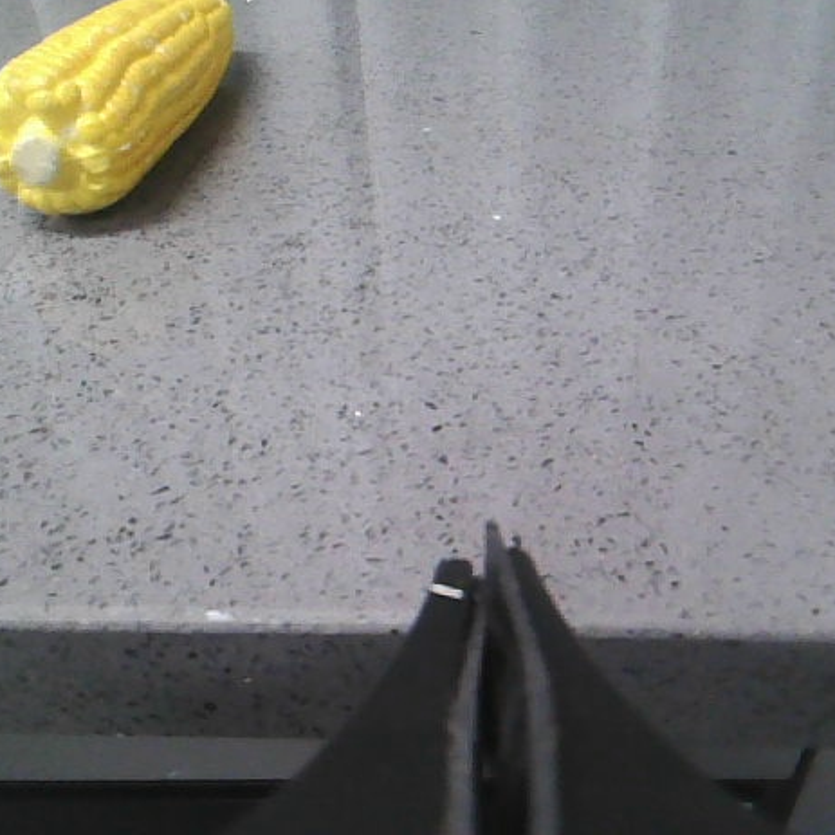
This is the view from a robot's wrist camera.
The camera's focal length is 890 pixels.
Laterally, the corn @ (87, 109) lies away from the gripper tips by 11.9 centimetres left.
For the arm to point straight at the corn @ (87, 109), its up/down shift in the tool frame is 5.3 centimetres up.
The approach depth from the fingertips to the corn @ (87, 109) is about 18.0 centimetres.
